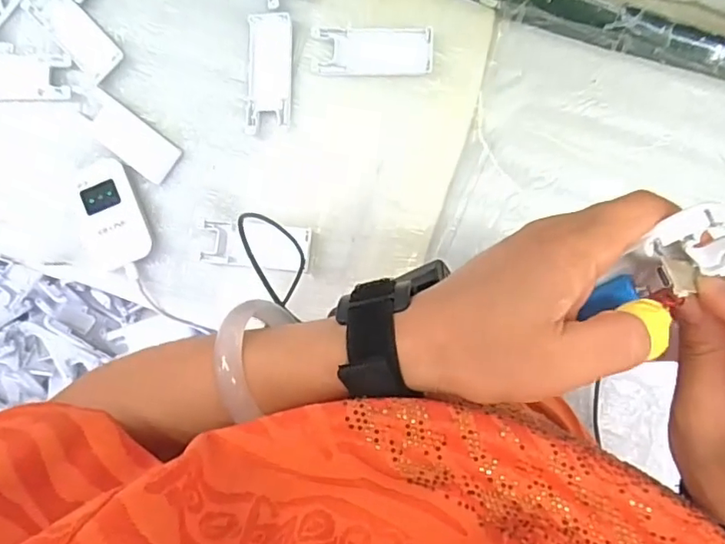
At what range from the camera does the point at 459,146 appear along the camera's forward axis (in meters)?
0.49

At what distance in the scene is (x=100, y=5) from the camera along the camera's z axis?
522mm

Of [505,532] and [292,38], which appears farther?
[292,38]

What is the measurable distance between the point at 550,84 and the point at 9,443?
46.9cm

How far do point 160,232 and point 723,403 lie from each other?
45.5 centimetres

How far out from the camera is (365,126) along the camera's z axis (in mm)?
491

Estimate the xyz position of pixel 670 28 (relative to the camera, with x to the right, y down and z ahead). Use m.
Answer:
(0.266, -0.211, 0.475)

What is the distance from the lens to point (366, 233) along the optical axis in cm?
49.7

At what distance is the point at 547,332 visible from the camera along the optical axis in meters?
0.20

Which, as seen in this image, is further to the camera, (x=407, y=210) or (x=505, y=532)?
(x=407, y=210)

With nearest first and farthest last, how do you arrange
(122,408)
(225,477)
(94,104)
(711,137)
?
1. (225,477)
2. (122,408)
3. (711,137)
4. (94,104)

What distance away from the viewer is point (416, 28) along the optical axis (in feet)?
1.58

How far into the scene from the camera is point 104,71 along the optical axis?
519 millimetres

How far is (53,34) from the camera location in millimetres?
524

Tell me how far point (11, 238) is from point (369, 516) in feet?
1.61

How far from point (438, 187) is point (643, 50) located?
0.21 metres

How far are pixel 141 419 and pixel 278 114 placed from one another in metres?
0.32

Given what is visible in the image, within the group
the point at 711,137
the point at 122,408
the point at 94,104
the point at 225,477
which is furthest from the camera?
the point at 94,104

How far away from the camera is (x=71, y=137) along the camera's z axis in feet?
1.70

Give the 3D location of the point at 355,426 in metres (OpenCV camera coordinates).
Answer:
(-0.003, 0.060, 0.213)

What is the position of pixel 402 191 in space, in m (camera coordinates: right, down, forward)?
(0.036, -0.072, 0.495)

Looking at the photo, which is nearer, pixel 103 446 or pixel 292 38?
pixel 103 446

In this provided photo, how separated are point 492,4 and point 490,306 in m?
0.37
